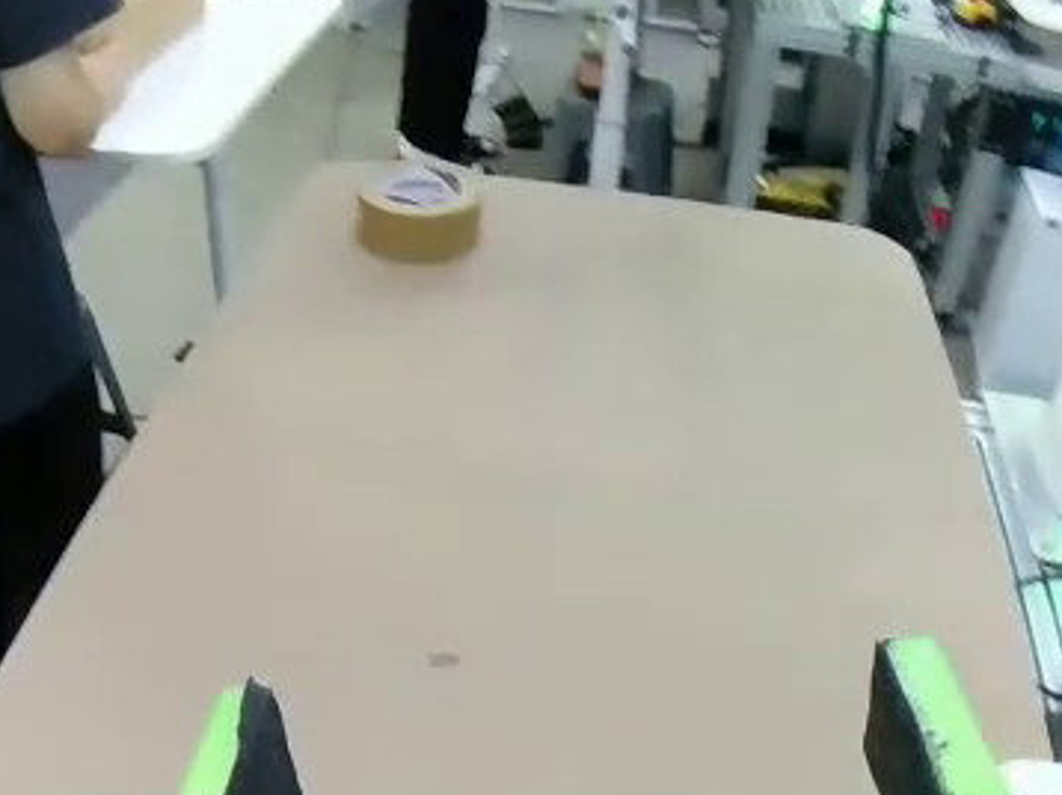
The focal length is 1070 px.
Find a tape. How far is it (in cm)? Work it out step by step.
Pixel: (425, 218)
Opposite edges: (364, 189), (475, 230)
Size in pixels = sqrt((475 - 364)**2 + (230 - 189)**2) = 118 px
Physical size ~ 10.4 cm
Depth = focal length * physical size / size in pixels = 1070 * 10.4 / 118 = 94.3 cm
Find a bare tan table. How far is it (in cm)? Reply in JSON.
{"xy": [538, 511], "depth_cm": 67.7}
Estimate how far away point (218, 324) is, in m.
0.818
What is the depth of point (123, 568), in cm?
61.2
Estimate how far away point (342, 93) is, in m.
3.431
